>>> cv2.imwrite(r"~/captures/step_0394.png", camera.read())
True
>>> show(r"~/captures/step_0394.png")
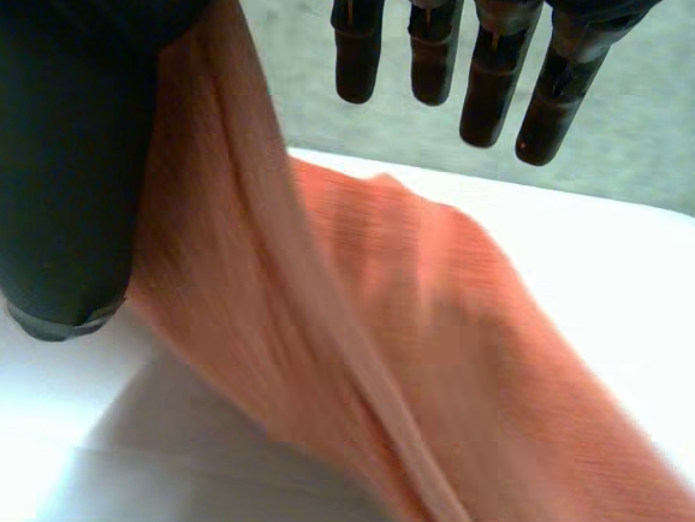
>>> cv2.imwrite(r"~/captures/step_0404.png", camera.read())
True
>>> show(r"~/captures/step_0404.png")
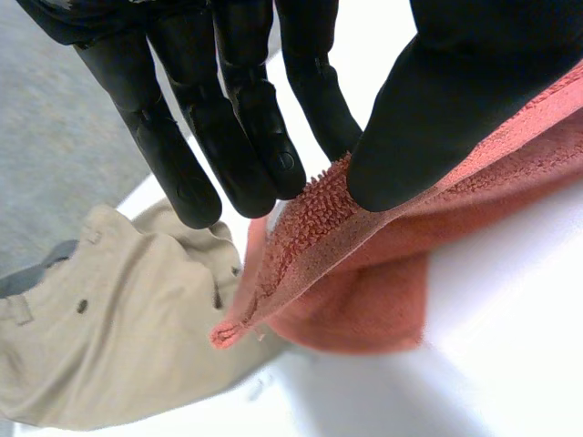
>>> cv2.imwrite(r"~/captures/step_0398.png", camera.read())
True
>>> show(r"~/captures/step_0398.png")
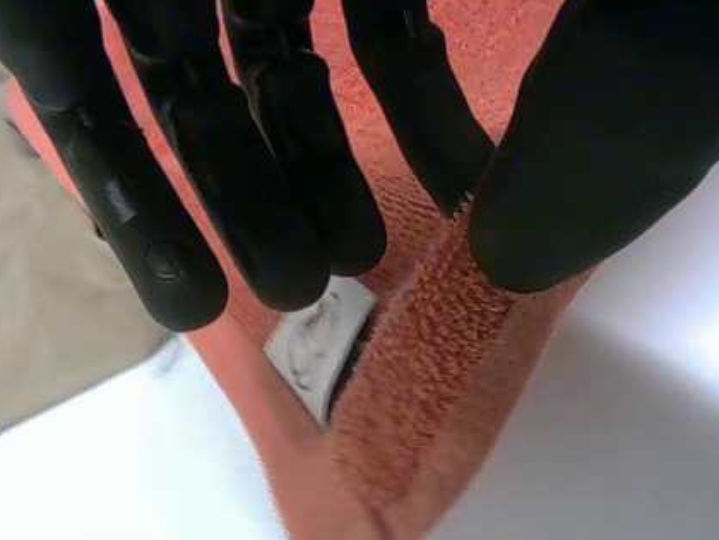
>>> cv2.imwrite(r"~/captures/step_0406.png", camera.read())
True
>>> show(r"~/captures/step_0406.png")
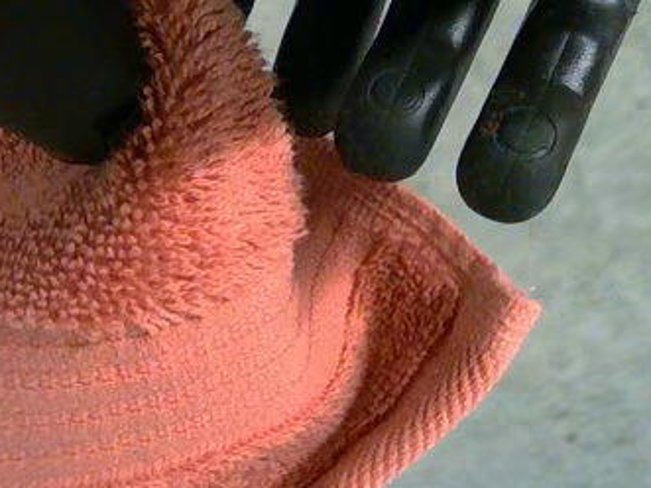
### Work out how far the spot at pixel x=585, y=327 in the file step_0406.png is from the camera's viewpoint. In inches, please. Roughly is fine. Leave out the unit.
27

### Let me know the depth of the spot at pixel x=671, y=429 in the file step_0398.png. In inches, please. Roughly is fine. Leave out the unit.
6

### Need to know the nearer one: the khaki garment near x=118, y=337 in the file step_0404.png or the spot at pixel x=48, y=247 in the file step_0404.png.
khaki garment near x=118, y=337 in the file step_0404.png

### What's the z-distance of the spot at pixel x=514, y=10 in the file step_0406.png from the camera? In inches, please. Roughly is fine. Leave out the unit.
25

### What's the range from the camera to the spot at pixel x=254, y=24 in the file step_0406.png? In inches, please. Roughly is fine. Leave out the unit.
28

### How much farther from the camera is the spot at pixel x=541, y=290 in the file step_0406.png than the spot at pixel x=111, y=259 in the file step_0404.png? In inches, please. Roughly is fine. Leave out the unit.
11

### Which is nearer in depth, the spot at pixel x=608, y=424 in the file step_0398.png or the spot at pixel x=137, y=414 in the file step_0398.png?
spot at pixel x=608, y=424 in the file step_0398.png

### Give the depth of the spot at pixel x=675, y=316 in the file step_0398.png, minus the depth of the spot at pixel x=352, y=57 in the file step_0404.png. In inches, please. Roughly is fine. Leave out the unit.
-15

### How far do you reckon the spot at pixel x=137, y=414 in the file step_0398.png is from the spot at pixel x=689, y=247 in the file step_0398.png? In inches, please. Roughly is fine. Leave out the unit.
8

